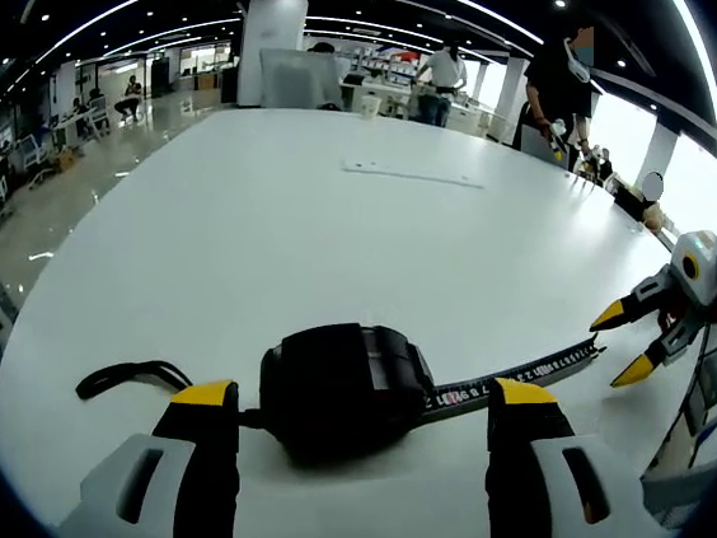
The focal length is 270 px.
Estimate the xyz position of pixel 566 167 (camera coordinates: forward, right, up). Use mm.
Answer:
(1128, 1195, 583)

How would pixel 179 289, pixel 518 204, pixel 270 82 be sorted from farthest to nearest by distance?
1. pixel 270 82
2. pixel 518 204
3. pixel 179 289

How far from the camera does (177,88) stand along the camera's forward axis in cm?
332.8

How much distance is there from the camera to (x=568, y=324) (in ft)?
0.817

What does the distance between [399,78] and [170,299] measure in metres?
5.804

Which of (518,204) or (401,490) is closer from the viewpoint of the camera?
(401,490)

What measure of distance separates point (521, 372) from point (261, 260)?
0.270 m

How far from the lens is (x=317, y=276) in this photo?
258 mm

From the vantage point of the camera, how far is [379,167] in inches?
19.77

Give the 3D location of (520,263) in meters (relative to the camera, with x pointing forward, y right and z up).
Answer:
(0.327, 0.225, 0.006)

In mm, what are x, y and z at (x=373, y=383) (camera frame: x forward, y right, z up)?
(97, 5, -44)

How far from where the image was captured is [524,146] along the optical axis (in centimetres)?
110.8

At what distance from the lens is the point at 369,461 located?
0.464ft

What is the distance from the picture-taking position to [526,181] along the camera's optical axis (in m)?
0.675

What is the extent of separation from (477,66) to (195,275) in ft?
23.122

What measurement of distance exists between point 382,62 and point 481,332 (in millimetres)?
6173

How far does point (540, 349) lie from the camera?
22.0 centimetres

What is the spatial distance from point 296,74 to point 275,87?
12.8 centimetres

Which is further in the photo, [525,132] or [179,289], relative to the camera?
[525,132]

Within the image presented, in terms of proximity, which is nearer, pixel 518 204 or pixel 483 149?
pixel 518 204

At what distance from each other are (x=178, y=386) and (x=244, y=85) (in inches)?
209.33

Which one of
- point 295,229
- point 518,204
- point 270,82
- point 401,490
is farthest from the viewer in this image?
point 270,82

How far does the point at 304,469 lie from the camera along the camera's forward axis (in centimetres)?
13.1
